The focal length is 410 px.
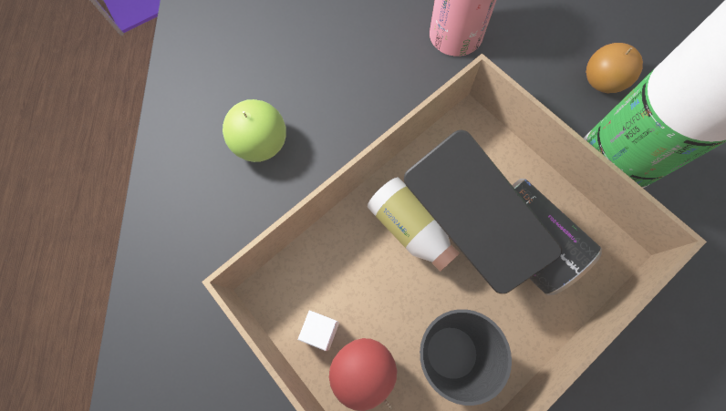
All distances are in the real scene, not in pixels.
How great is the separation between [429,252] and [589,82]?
0.317 meters

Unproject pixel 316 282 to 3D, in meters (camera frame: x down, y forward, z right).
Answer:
(0.091, 0.479, -0.054)

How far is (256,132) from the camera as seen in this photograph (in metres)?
0.472

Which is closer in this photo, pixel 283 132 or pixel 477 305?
pixel 477 305

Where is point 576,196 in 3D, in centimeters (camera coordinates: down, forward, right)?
(-1.1, 50.0, 25.7)

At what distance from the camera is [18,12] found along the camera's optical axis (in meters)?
1.528

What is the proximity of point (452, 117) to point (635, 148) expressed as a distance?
0.686 feet

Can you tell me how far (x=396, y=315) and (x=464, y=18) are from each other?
1.188 ft

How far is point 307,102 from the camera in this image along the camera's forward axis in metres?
0.556

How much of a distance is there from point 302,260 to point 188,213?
15.9cm

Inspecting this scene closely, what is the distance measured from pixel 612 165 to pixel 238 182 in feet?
1.411

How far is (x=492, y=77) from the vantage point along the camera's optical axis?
0.488 m

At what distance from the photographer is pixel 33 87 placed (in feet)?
4.671

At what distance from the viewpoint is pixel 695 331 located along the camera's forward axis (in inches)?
17.78

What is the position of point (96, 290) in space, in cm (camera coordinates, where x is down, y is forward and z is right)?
(25.0, 119.8, -78.6)

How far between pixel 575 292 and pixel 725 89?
246mm

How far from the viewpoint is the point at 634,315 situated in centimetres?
38.8

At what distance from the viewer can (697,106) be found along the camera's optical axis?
0.327 meters

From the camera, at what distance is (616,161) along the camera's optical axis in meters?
0.434
